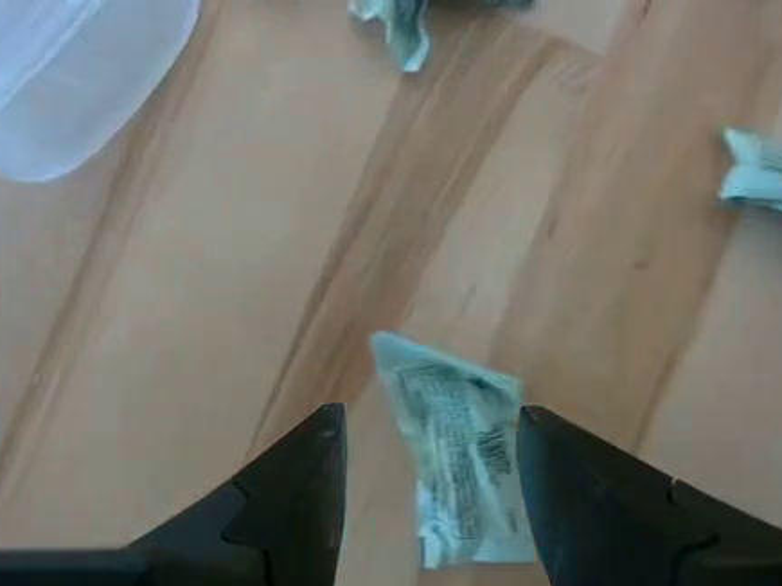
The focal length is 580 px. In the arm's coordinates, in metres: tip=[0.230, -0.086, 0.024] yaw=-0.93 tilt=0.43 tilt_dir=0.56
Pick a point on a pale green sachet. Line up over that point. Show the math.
Pale green sachet: at (453, 398)
Going straight down, the gripper lands at: (422, 420)
Gap right in the picture ≈ 0.007 m
Gap up in the picture ≈ 0.005 m
Picture right, in the arm's axes = (cos(yaw), sin(yaw)) = (cos(-0.93), sin(-0.93)) = (0.598, -0.802)
Picture up, in the arm's axes = (-sin(yaw), cos(yaw)) = (0.802, 0.598)
Move = gap right · picture right + gap up · picture up = 0.007 · (0.598, -0.802) + 0.005 · (0.802, 0.598) = (0.008, -0.003) m
New position = tip + move = (0.230, -0.086) + (0.008, -0.003) = (0.238, -0.089) m
Distance to move = √(0.008² + (-0.003)²) = 0.009 m
Lined up before the move (within 0.02 m)? 0.009 < 0.02, so yes
